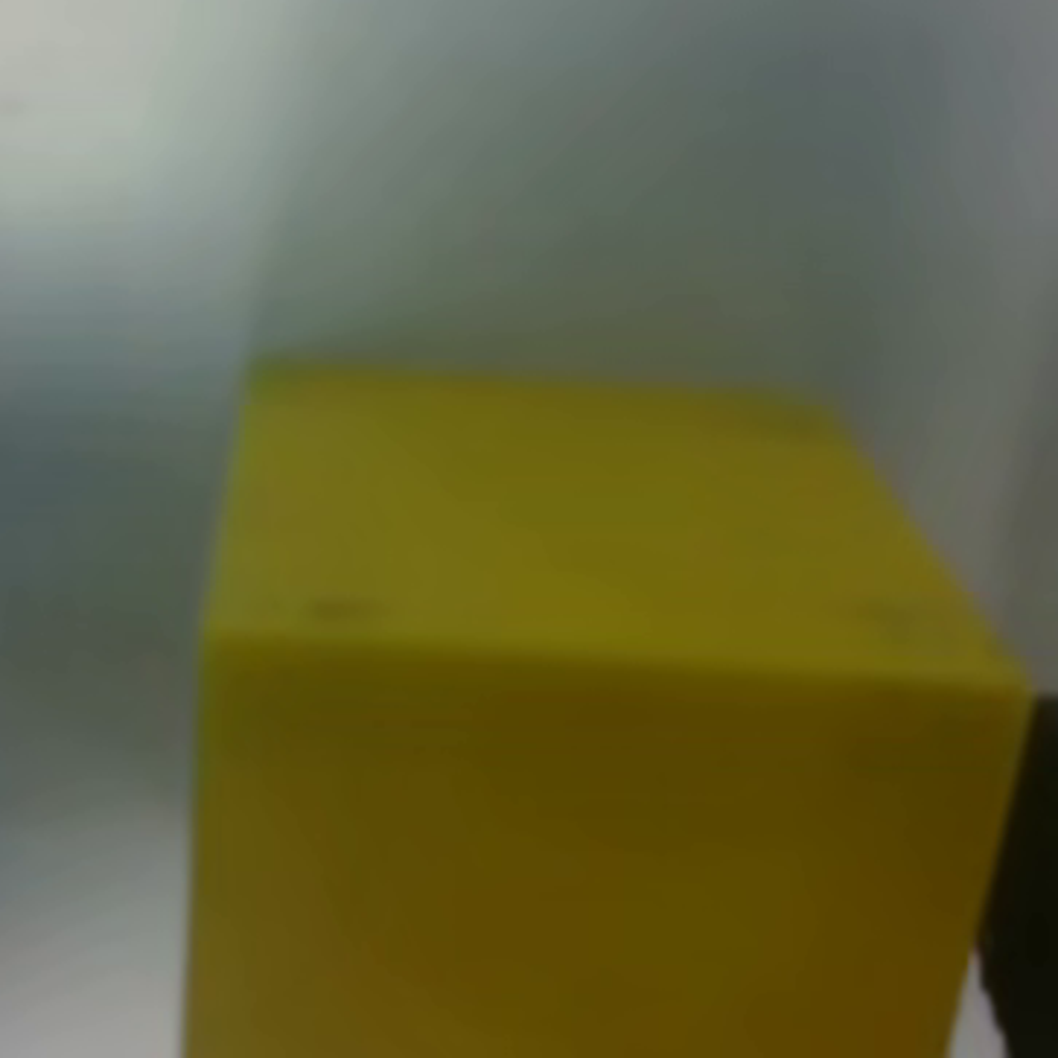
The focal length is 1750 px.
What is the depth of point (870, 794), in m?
0.099
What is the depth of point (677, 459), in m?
0.118
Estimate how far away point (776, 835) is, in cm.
10.0
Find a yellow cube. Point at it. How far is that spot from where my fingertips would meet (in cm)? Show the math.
Where the fingertips would meet: pixel (377, 820), depth ≈ 12.0 cm
Yellow cube: pixel (593, 709), depth ≈ 9.7 cm
Ahead = object depth - fingertip depth = 9.7 - 12.0 = -2.3 cm
Right of the fingertips ≈ 1.1 cm
Down from the fingertips ≈ -1.2 cm
Distance = √(ahead² + right² + down²) = √((-2.3)² + 1.1² + (-1.2)²) = 2.8 cm
